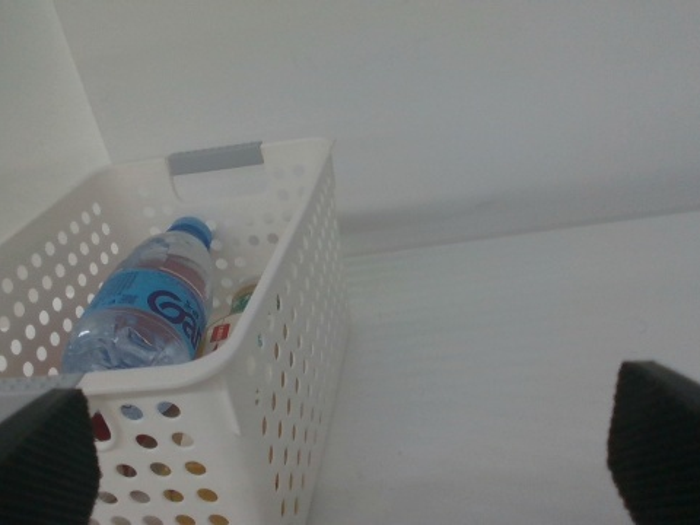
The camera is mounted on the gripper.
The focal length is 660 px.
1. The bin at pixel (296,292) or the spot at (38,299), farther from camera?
the spot at (38,299)
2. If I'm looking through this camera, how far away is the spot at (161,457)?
10 inches
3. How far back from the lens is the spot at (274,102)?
23 inches
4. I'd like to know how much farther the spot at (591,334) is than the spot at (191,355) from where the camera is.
4 inches
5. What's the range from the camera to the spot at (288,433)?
12 inches
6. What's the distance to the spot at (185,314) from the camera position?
14 inches
